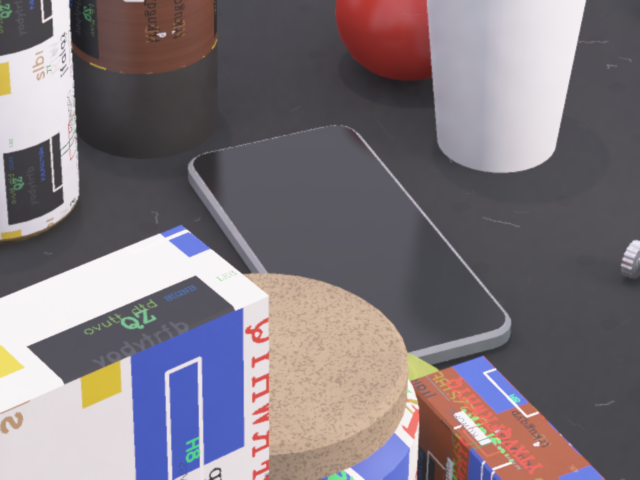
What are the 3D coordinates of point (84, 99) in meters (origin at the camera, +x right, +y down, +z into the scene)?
(-0.095, -0.057, 0.960)

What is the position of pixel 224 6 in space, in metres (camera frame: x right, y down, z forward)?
(-0.043, -0.105, 1.067)

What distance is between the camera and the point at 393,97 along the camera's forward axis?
100.5 cm

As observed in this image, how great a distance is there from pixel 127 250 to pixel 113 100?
0.375m

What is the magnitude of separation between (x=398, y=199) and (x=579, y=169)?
8.3 cm

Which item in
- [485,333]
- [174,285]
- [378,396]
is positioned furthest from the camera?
[485,333]

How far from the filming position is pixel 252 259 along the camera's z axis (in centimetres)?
89.5

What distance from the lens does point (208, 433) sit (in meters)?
0.578

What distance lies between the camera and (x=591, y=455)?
32.05 inches

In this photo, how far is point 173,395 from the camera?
56.4 centimetres

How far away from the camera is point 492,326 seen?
2.821ft

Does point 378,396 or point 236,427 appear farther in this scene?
point 378,396

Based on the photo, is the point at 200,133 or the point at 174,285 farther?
the point at 200,133

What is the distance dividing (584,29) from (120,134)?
0.740 ft

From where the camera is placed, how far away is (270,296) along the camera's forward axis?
0.692m

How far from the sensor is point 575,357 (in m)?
0.859

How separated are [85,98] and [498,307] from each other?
20.1cm

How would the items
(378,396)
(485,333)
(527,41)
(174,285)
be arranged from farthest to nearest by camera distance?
(527,41), (485,333), (378,396), (174,285)

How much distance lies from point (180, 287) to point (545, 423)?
16.6cm

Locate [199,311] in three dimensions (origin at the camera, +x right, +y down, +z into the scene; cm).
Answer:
(-2.8, 1.7, 56.1)

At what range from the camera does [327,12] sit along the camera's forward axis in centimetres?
106.4

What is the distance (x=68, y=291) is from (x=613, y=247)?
0.390 meters
